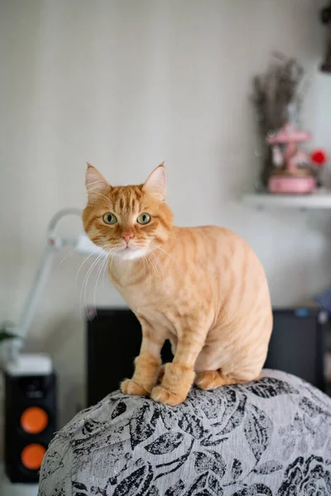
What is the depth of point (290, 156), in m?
2.512
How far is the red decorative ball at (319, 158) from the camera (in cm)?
256.2
